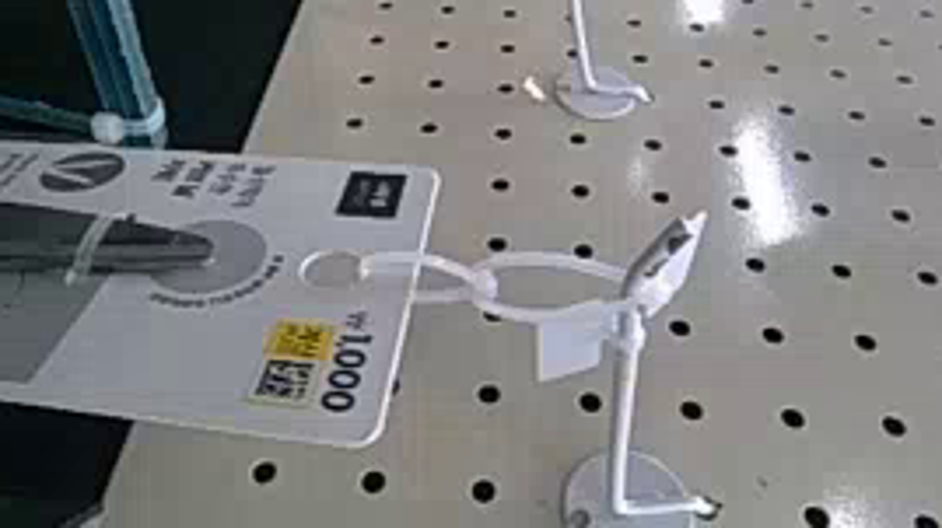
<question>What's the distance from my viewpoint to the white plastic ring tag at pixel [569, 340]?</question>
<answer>From the lens, the white plastic ring tag at pixel [569, 340] is about 14.2 centimeters away.</answer>
